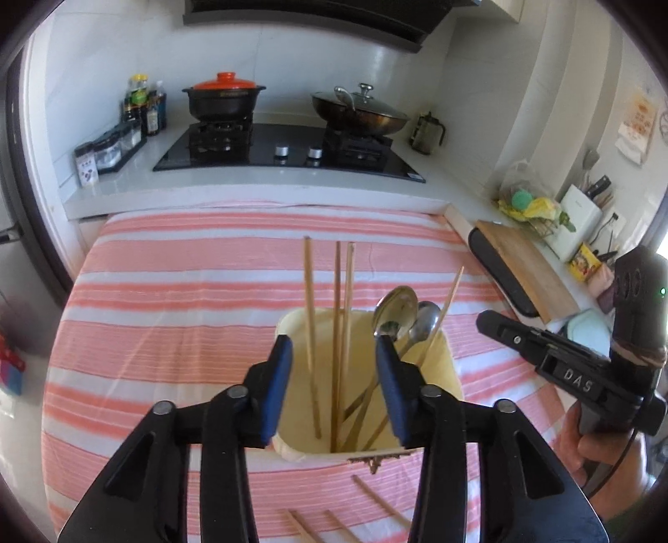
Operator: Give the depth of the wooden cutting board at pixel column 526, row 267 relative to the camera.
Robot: Around 472 millimeters.
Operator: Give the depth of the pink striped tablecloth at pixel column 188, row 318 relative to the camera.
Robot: Around 317 millimeters.
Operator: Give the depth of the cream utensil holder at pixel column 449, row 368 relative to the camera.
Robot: Around 212 millimeters.
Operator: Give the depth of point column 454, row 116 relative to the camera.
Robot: Around 822 millimeters.
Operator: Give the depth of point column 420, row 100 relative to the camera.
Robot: Around 919 millimeters.
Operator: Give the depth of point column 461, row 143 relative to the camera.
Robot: Around 819 millimeters.
